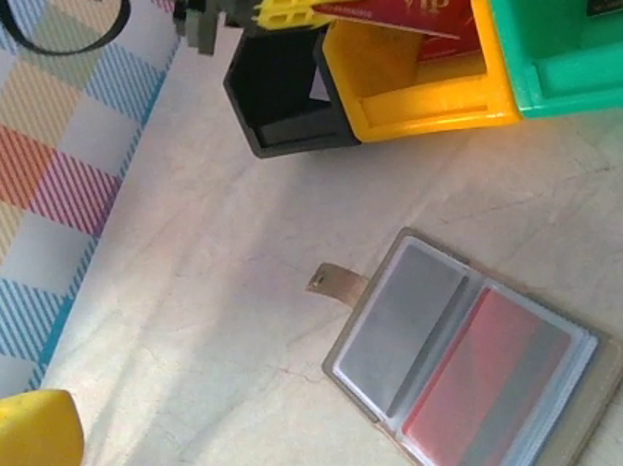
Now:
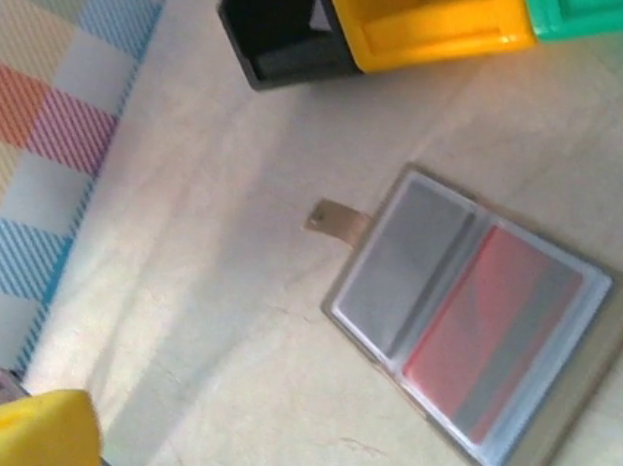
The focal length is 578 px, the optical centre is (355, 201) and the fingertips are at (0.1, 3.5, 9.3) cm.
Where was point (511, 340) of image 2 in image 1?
[506, 397]
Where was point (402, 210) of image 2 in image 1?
[400, 273]
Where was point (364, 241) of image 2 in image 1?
[363, 302]
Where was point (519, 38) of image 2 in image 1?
[505, 115]
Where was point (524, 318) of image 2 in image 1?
[517, 377]
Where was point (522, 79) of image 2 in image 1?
[509, 151]
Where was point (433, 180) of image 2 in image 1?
[428, 245]
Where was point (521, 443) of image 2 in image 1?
out of view
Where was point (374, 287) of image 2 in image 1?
[374, 347]
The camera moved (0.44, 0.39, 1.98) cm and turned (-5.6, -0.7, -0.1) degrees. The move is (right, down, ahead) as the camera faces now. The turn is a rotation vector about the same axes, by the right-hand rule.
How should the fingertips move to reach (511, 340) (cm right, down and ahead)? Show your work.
Match in image 1: (506, 397)
Lens distortion: small
Corrected for the turn = (506, 397) rotated by (5.6, 0.7, 0.1) degrees = (509, 337)
Disparity in y = 337 - 340 = -3 px, too small to triangulate
Depth ≈ 24.9 cm
Right of the camera = (x - centre x) × depth / focal length = (511 - 355) × 24.9 / 578 = 6.7 cm
Down from the camera = (y - centre y) × depth / focal length = (340 - 201) × 24.9 / 578 = 6.0 cm
From the fingertips = (right, down, depth) - fingertips = (6.7, 6.0, 24.9) - (0.1, 3.5, 9.3) = (6.6, 2.5, 15.6) cm
Between the fingers? no
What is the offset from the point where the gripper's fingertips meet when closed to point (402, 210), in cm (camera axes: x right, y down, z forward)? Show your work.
Match in image 1: (400, 273)
Lens distortion: small
Corrected for the turn = (400, 273) rotated by (5.6, 0.7, 0.1) degrees = (407, 216)
Disparity in y = 216 - 210 = 6 px, too small to triangulate
Depth ≈ 32.4 cm
Right of the camera = (x - centre x) × depth / focal length = (402 - 355) × 32.4 / 578 = 2.6 cm
Down from the camera = (y - centre y) × depth / focal length = (210 - 201) × 32.4 / 578 = 0.5 cm
From the fingertips = (right, down, depth) - fingertips = (2.6, 0.5, 32.4) - (0.1, 3.5, 9.3) = (2.5, -3.0, 23.1) cm
Between the fingers? no
